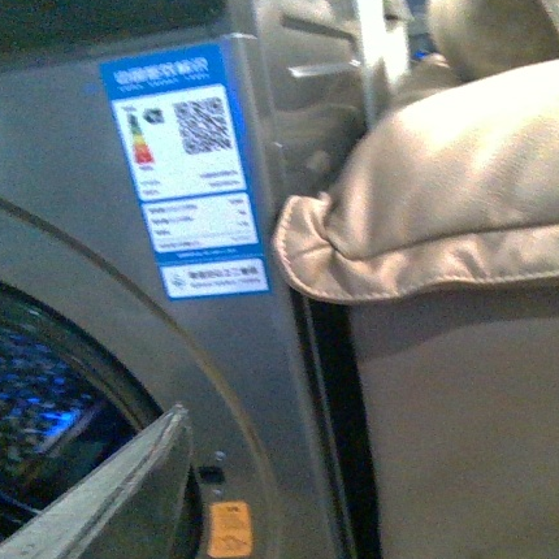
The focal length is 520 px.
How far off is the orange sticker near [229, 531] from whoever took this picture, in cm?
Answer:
40.3
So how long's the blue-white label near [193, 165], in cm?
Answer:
13.0
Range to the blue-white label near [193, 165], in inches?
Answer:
10.6
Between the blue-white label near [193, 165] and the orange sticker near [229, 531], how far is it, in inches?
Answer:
11.2
